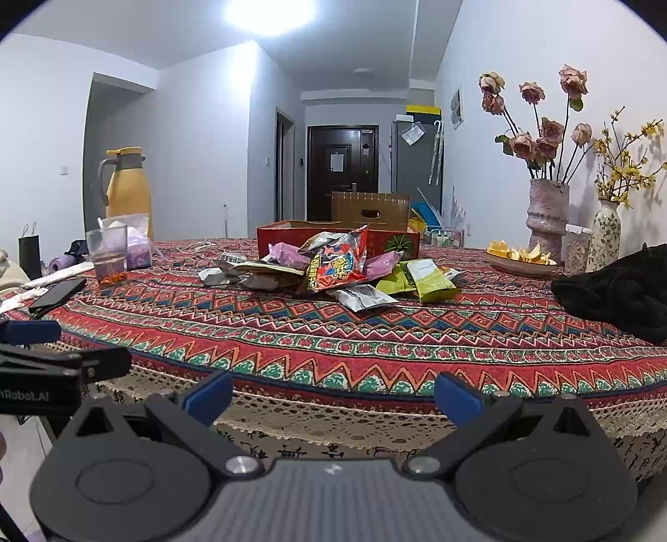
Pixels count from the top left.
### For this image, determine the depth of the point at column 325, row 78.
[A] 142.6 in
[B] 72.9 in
[A]

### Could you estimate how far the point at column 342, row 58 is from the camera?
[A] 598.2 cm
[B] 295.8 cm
[B]

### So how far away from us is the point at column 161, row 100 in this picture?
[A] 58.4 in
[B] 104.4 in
[B]

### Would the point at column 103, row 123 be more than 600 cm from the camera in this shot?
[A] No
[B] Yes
[A]

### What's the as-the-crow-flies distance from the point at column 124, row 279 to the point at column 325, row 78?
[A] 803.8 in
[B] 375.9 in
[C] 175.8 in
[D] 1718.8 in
[C]

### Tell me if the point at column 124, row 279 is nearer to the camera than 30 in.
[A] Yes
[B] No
[A]

